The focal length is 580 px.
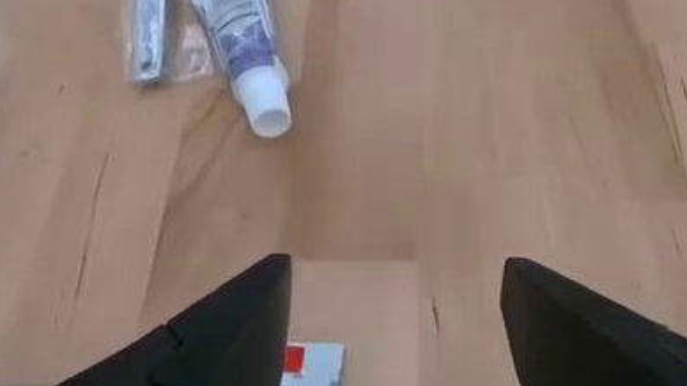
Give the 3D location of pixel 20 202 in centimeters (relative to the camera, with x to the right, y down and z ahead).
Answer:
(-12.5, 0.4, 22.3)

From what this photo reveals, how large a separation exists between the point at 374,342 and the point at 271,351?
0.307ft

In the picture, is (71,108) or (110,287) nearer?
(110,287)

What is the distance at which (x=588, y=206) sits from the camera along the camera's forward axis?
0.634ft

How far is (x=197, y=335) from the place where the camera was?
0.073 m

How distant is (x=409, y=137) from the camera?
21.7 centimetres

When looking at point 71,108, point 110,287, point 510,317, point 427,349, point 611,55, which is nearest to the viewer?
point 510,317

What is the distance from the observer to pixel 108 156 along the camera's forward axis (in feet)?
0.755

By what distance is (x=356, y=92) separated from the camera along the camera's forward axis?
231 mm

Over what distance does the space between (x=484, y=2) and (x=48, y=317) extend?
211mm

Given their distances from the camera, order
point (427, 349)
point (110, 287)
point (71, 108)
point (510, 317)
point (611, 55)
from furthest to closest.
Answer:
point (71, 108), point (611, 55), point (110, 287), point (427, 349), point (510, 317)

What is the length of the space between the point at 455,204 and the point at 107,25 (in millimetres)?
185

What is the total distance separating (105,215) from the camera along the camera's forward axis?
0.216 meters

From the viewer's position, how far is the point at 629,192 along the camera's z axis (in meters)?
0.194

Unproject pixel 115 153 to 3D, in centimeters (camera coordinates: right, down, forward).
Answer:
(-9.0, -1.6, 23.0)

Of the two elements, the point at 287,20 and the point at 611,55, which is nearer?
the point at 611,55

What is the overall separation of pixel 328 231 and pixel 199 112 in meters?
0.079

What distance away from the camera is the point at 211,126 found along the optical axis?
0.758 feet

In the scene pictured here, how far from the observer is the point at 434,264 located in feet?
0.623

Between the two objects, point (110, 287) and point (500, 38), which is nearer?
point (110, 287)

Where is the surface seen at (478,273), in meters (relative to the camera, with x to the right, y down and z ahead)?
(0.044, 0.026, 0.186)

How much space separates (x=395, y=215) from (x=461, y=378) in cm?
5.8

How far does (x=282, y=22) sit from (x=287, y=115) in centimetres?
6.7
